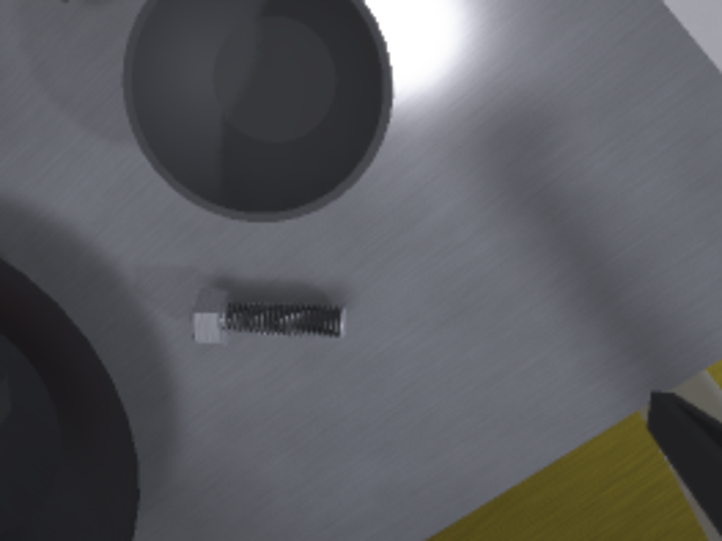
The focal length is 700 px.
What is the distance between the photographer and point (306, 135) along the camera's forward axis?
0.237 meters

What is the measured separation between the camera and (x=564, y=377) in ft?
0.868

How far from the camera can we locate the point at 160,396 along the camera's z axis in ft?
0.930

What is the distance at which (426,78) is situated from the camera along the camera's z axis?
23.1cm

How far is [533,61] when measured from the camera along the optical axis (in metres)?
0.226

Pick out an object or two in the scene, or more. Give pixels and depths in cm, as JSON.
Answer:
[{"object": "bowl", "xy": [259, 83], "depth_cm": 23.2}, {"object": "bolt", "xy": [262, 317], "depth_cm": 25.2}]

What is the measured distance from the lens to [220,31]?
0.225 m

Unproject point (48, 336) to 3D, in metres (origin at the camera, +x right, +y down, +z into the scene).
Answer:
(-0.120, 0.024, 0.262)

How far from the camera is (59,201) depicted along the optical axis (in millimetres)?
258

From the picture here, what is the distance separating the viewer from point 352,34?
0.701ft
